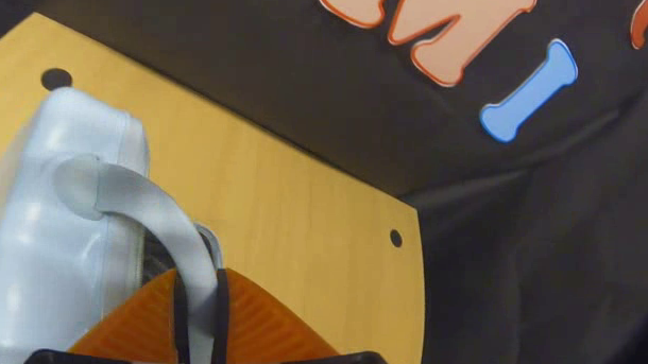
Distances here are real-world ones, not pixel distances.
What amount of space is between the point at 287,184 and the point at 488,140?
1.578ft

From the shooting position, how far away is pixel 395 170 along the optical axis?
32.40 inches

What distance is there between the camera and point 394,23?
0.47m

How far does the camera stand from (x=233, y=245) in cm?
52.9

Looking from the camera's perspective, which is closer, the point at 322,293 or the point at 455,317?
the point at 322,293

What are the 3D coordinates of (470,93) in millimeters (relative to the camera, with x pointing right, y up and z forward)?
(302, 177, 616)

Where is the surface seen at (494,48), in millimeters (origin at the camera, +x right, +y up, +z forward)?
(333, 245, 523)

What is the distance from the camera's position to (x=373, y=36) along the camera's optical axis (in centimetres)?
48.8

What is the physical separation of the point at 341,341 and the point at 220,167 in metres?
0.45

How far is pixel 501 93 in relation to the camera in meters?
0.62

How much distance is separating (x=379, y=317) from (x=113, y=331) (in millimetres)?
722

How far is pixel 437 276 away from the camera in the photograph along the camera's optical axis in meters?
0.91

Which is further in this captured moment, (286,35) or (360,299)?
(360,299)

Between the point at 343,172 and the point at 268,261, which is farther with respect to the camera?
the point at 343,172

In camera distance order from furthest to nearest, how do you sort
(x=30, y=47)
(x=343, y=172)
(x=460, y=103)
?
(x=343, y=172)
(x=460, y=103)
(x=30, y=47)

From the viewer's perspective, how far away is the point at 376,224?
2.790ft

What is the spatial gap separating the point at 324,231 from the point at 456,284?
1.575 ft

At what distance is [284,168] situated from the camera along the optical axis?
0.70m

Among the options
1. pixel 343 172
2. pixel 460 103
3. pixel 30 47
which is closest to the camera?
pixel 30 47

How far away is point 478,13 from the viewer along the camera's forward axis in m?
0.46

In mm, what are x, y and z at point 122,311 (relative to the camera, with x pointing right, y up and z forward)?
(-64, -55, 95)

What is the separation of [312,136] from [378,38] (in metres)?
0.28

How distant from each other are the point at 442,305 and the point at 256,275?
63.8cm
